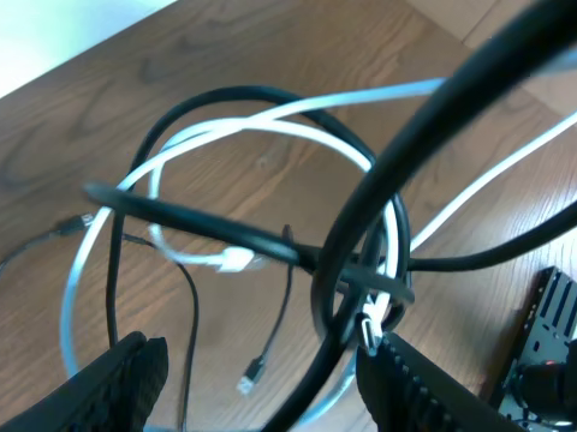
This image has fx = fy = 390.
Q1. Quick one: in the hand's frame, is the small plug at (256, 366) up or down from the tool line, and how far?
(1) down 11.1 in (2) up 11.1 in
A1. 1

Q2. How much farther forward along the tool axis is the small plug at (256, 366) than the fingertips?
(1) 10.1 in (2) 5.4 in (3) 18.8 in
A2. 1

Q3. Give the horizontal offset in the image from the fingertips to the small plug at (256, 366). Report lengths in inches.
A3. Left 0.3 in

